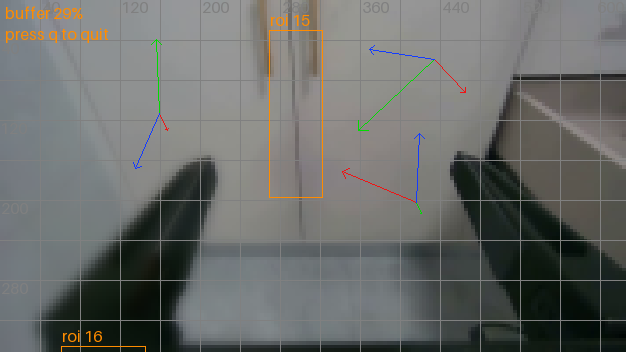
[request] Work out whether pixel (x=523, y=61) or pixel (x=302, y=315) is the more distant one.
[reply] Farther: pixel (x=302, y=315)
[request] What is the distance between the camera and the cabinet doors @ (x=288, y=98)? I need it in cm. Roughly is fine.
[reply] Around 61 cm.
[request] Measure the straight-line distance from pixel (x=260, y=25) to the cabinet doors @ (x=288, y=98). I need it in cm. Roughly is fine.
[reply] They're about 14 cm apart.
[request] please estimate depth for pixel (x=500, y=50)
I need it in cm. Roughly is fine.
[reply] Maybe 56 cm.
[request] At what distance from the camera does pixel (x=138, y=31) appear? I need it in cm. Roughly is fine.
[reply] Around 53 cm.
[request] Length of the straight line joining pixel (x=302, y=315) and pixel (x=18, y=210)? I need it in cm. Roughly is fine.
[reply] Best guess: 62 cm.
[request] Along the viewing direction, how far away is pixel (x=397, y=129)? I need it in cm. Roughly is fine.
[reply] Close to 65 cm.
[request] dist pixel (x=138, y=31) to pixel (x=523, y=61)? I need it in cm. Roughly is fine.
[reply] Around 68 cm, point to point.
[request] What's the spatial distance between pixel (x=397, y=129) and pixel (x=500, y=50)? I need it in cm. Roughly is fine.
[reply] 22 cm
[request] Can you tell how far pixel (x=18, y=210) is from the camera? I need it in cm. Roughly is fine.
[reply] 49 cm from the camera.
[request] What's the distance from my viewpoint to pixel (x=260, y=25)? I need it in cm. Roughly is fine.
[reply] Pixel (x=260, y=25) sits about 52 cm away.
